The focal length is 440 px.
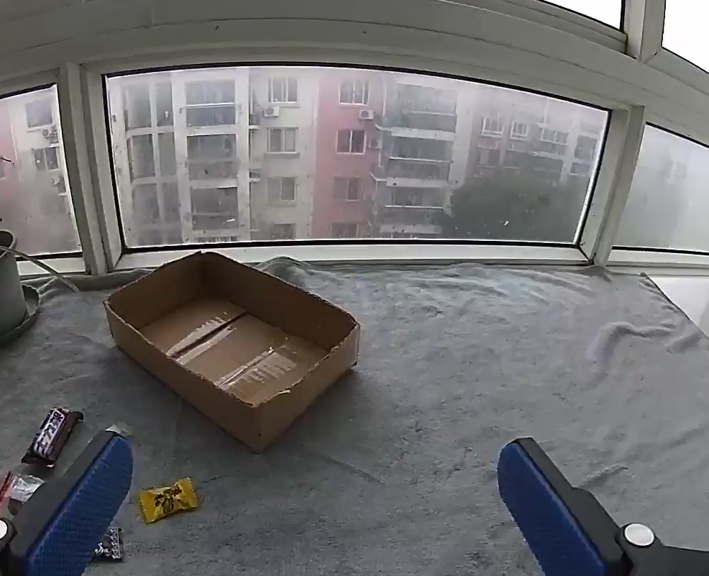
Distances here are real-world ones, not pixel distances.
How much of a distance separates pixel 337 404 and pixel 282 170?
36.3 centimetres

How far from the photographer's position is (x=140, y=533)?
285 mm

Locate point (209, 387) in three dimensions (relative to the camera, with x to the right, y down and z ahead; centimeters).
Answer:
(-12.5, 8.6, 36.5)

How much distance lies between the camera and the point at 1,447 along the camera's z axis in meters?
0.320

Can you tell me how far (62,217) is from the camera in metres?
0.587

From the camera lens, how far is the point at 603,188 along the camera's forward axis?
73.2 centimetres

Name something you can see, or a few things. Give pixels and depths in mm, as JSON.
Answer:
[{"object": "blanket", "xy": [454, 433], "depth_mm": 420}, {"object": "empty cardboard box", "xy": [231, 336], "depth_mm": 513}, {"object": "yellow candy", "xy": [167, 500], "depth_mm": 312}]

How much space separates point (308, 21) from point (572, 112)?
1.567ft

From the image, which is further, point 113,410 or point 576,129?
point 576,129

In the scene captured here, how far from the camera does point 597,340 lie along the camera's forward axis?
58.2cm

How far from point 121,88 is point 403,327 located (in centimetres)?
51.0

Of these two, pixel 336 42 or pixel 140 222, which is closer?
pixel 336 42

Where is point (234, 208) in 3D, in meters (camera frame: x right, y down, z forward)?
(-0.181, -0.122, 0.651)

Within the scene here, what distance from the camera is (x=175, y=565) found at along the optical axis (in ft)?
0.880

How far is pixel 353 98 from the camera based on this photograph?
0.601 meters

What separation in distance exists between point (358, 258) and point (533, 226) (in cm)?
34.8

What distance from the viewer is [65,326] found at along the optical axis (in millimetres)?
498

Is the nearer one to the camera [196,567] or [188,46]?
[196,567]
